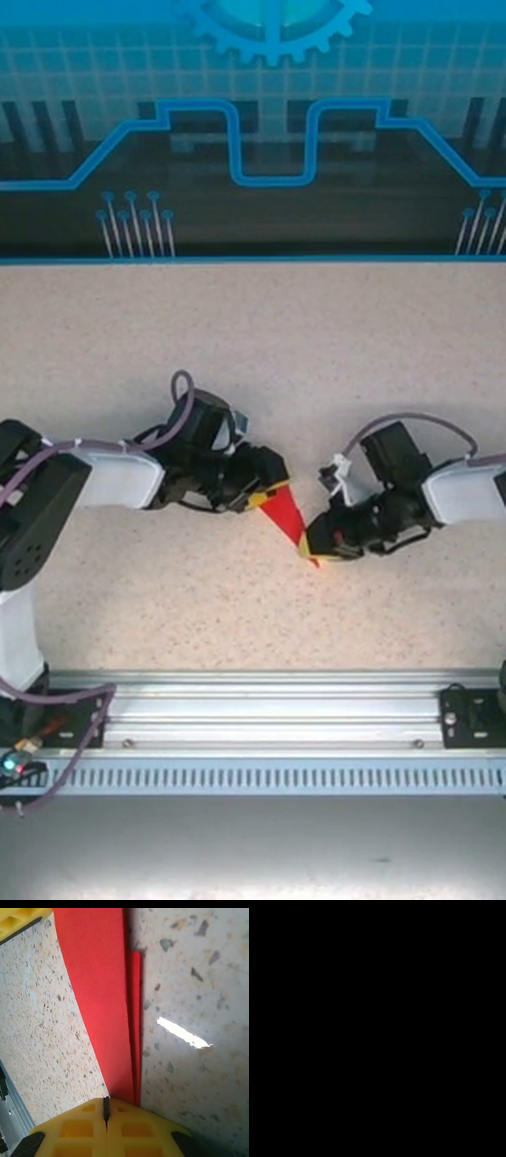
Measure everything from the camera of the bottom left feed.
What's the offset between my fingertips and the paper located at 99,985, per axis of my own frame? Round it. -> 0.00 m left; 0.05 m up; 0.01 m forward
